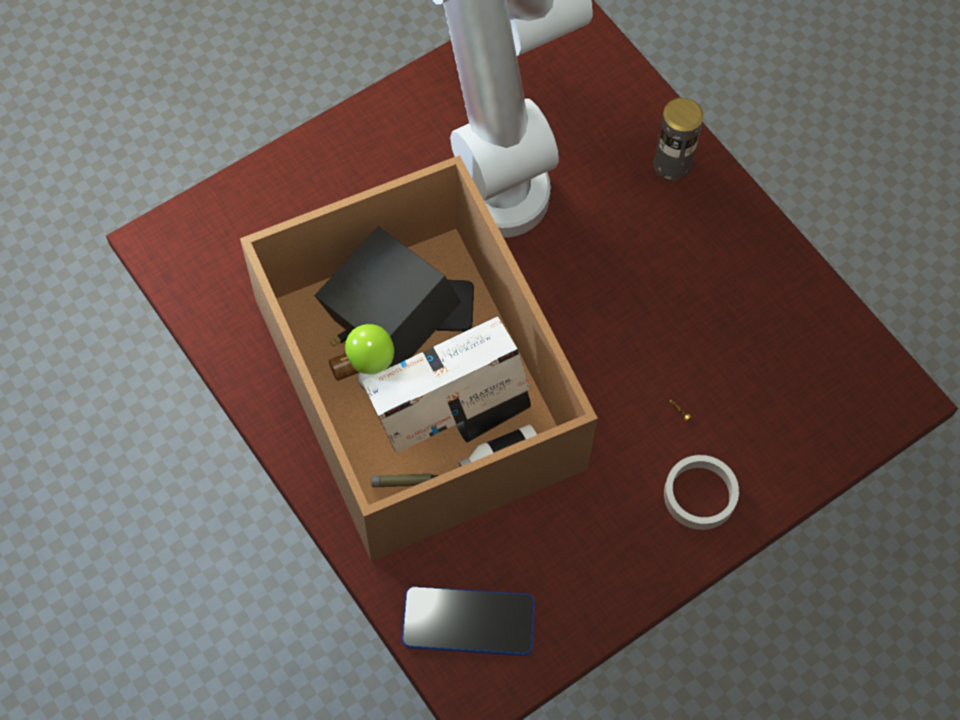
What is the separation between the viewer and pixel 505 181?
2.088 metres

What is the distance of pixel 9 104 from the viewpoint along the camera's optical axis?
315.2 cm

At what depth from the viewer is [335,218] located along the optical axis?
2.042m

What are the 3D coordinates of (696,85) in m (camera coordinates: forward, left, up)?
(3.189, -0.429, 0.544)

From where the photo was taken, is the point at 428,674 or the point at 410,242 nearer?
the point at 428,674

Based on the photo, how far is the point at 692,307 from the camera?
216.3 centimetres

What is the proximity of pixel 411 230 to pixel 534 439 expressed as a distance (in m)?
0.404

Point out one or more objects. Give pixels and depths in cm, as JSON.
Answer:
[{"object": "box", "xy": [447, 384], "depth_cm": 193.9}]

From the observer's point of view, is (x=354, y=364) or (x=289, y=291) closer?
(x=354, y=364)

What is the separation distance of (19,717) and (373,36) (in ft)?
4.827

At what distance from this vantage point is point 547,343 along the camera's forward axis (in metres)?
1.958

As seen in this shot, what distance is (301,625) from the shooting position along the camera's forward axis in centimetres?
272.0

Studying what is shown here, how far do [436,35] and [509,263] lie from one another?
135.3 centimetres

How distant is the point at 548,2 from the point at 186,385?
1.171m

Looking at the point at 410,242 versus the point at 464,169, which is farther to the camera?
the point at 410,242

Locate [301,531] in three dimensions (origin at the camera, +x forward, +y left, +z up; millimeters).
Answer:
(2790, 309, -297)

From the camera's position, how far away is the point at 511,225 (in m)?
2.175

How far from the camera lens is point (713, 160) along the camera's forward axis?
226.0 centimetres
